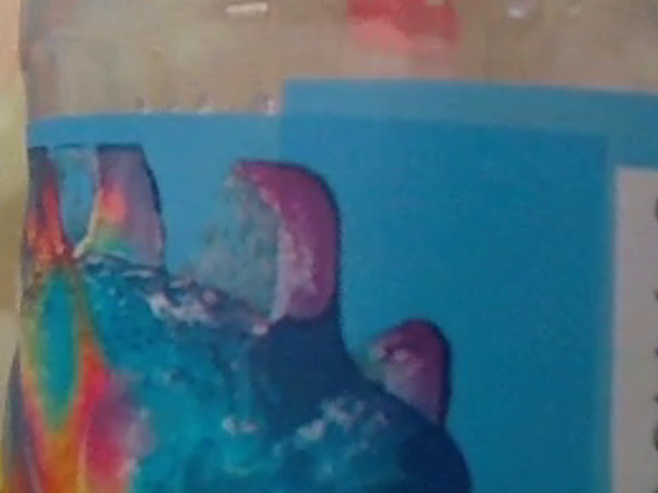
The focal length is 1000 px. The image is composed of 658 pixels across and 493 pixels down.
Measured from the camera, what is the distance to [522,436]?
54 millimetres

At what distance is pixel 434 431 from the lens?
0.175 ft

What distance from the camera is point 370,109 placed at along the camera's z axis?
0.06 m

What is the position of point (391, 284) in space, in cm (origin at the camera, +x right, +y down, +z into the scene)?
(0.3, 0.2, 5.4)

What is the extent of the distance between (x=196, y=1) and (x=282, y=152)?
0.53 inches

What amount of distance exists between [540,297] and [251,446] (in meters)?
0.02

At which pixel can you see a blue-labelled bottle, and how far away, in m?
[411,259], 0.054 m

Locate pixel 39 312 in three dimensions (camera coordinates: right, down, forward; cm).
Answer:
(-1.8, 0.4, 6.6)

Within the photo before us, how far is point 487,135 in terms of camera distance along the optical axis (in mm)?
55

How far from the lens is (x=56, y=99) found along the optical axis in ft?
0.22

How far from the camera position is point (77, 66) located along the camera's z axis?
67 millimetres

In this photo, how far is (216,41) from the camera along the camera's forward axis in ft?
0.20

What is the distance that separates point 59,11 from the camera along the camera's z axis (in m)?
0.07

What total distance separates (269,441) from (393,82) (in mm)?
21
